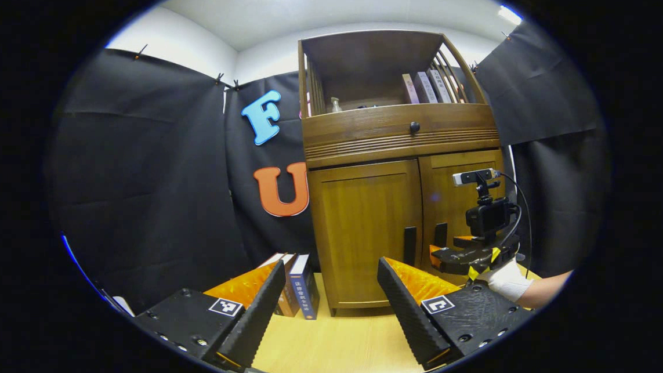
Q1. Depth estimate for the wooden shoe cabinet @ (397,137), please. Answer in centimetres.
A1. about 40.8 centimetres

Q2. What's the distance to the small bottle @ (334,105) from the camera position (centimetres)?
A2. about 74.6 centimetres

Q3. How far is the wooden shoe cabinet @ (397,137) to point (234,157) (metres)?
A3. about 0.864 metres

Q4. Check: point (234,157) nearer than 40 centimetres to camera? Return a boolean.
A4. false

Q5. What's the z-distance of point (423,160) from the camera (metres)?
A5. about 0.400 metres

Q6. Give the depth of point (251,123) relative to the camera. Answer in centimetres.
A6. about 93.3 centimetres

